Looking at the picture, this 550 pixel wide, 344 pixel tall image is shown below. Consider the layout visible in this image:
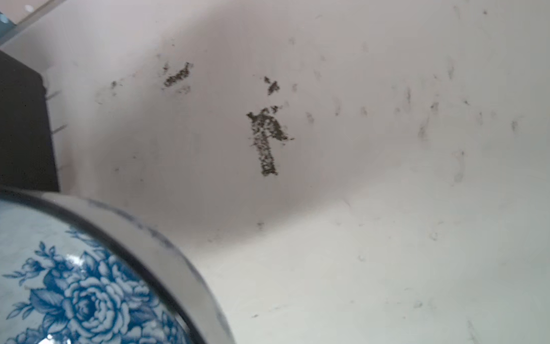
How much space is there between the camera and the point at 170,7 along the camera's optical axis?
0.935 feet

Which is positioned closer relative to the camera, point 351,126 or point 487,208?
point 487,208

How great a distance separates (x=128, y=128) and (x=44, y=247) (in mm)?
169

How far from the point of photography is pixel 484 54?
217 mm

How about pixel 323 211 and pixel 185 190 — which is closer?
pixel 323 211

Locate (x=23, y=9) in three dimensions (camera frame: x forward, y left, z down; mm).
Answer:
(355, 284, -171)

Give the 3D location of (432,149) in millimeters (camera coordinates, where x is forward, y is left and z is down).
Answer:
(211, -91, -12)

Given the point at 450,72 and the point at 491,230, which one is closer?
the point at 491,230

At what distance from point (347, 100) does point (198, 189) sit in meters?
0.12

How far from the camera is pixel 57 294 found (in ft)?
0.39

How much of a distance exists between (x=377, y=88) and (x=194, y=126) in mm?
130

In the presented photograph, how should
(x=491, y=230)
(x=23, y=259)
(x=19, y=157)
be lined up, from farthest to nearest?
(x=19, y=157) > (x=491, y=230) > (x=23, y=259)

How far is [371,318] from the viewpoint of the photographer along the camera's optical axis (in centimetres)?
19.8

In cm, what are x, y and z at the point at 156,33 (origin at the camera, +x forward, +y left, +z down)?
(28.3, 10.3, -11.1)

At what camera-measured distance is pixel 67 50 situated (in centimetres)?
30.5

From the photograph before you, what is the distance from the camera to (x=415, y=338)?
7.55 inches

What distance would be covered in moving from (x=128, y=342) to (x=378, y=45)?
21.4 centimetres

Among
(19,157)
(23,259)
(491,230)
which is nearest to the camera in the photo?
(23,259)

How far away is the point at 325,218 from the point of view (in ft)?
0.71

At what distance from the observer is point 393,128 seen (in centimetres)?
21.9

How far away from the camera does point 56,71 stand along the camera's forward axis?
303 mm

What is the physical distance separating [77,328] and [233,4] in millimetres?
236

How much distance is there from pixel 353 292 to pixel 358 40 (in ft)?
0.50
